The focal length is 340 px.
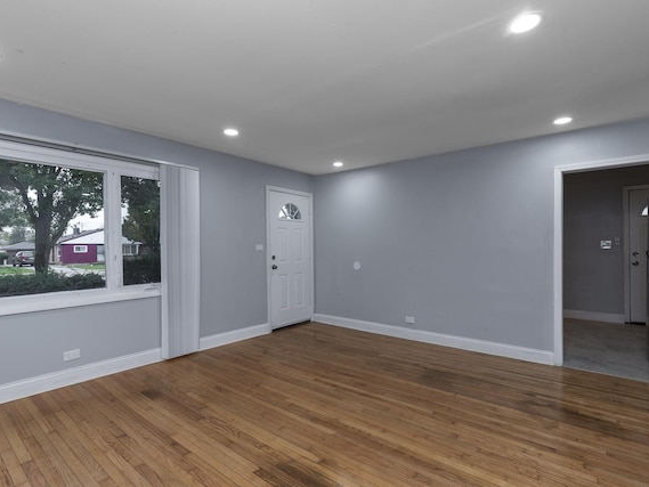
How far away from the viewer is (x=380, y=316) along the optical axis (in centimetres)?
535

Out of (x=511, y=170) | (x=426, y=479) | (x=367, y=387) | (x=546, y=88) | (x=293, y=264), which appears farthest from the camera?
(x=293, y=264)

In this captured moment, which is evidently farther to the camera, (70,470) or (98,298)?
(98,298)

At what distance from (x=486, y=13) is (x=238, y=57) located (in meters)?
1.53

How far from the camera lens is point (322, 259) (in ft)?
20.0

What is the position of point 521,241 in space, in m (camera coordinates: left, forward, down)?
(-2.38, 4.16, -0.03)

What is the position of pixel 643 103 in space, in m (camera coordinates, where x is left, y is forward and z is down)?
(-2.85, 3.11, -1.25)

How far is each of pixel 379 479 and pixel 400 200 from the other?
3860 millimetres

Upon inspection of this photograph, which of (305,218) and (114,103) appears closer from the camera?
(114,103)

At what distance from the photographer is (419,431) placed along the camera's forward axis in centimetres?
255

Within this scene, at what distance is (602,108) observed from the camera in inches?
127

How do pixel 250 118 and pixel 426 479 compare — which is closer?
pixel 426 479

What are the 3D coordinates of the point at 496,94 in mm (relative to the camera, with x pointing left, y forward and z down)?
(-1444, 2897, -1256)

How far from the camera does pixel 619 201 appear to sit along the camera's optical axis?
5805 mm

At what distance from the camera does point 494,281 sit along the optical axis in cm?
435

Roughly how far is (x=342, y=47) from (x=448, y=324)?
3.78 meters

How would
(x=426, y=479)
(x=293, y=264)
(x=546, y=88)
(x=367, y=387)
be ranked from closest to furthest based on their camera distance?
(x=426, y=479) < (x=546, y=88) < (x=367, y=387) < (x=293, y=264)

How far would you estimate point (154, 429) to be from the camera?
254cm

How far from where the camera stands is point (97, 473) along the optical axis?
80.7 inches

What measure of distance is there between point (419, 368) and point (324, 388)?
1172mm

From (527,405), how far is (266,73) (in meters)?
3.45

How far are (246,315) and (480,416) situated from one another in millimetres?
3310

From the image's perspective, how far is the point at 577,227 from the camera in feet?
20.3
